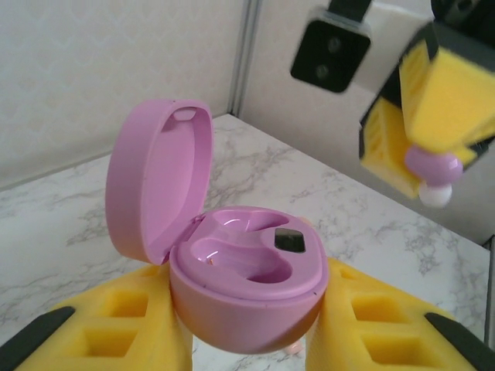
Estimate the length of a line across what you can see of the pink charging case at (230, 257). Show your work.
Physical size ~ 5.9 cm
Edges: (121, 130), (299, 337)
Size in the image = sqrt((299 - 121)**2 + (337 - 130)**2) = 273 px
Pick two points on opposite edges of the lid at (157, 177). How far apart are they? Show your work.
Physical size ~ 3.7 cm
Edges: (147, 261), (168, 101)
Size in the image = sqrt((168 - 147)**2 + (261 - 101)**2) = 161 px
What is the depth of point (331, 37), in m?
0.182
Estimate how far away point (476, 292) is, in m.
0.504
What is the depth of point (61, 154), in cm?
57.3
